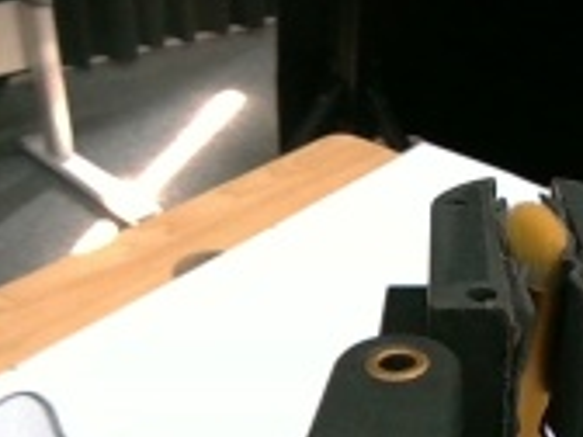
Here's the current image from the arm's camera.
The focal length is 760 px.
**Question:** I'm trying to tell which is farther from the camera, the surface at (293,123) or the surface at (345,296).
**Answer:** The surface at (293,123)

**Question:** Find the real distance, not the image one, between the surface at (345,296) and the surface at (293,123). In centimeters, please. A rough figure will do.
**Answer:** 123 cm

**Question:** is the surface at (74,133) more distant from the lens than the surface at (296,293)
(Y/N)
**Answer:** Y

